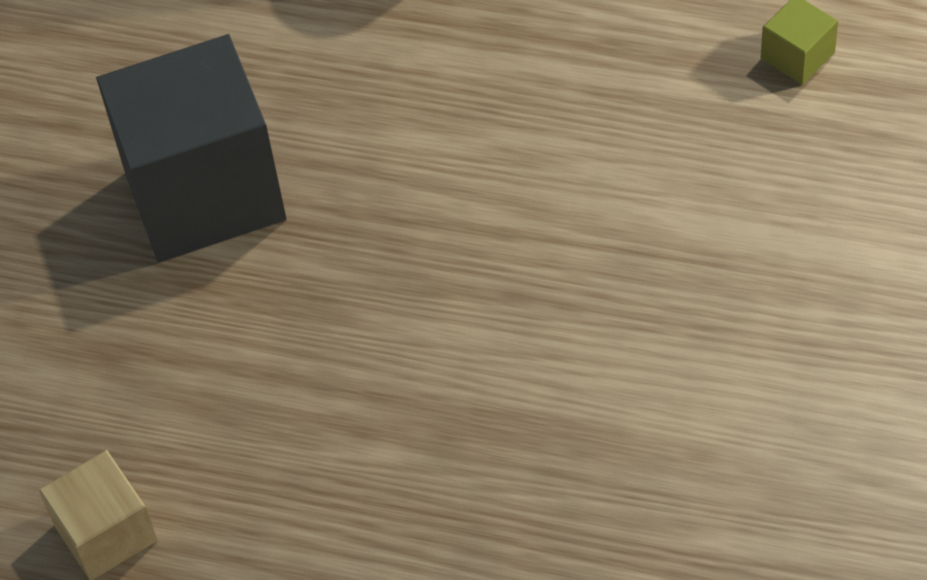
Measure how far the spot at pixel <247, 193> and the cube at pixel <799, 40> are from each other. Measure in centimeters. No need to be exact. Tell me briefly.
That's roughly 34 cm.

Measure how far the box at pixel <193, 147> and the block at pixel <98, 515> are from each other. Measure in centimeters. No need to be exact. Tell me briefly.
That's roughly 21 cm.

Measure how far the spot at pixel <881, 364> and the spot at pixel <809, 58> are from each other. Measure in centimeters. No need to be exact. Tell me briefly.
That's roughly 21 cm.

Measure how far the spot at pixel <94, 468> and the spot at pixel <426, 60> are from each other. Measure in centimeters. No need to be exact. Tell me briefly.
That's roughly 35 cm.

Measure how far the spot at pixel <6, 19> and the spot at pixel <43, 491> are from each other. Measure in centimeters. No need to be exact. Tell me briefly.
That's roughly 37 cm.

